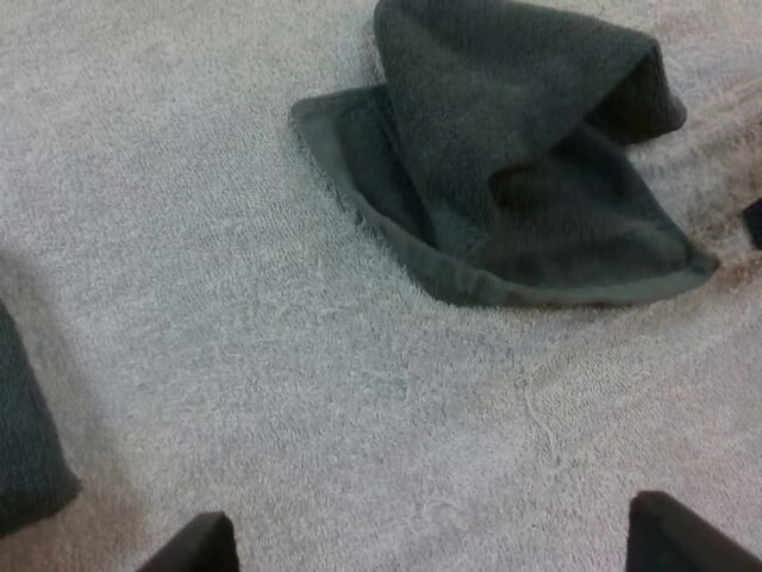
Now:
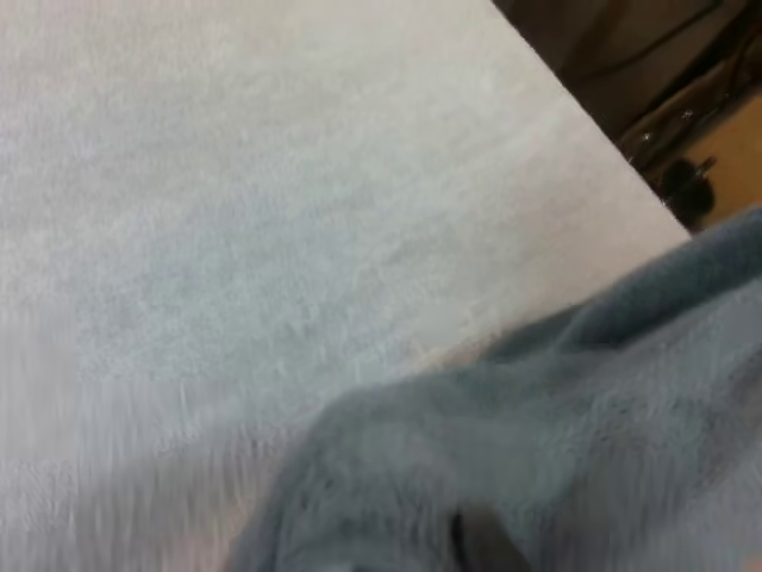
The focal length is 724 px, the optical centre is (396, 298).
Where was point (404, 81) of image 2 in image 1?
out of view
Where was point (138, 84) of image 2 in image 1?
out of view
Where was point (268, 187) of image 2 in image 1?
out of view
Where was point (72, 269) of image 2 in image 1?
[314, 26]
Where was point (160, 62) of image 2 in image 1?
out of view
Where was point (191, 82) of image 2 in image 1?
out of view
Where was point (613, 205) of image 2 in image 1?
out of view
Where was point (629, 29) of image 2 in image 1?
out of view
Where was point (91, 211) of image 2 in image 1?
out of view
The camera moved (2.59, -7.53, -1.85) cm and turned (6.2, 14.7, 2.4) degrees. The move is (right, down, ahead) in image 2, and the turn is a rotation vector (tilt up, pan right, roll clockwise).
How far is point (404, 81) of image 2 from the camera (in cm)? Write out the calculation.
Match in image 1: out of view, so can't triangulate
Depth by eye ≈ 51.5 cm
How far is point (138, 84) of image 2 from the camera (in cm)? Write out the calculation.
Match in image 1: out of view, so can't triangulate
Depth by eye ≈ 42.8 cm
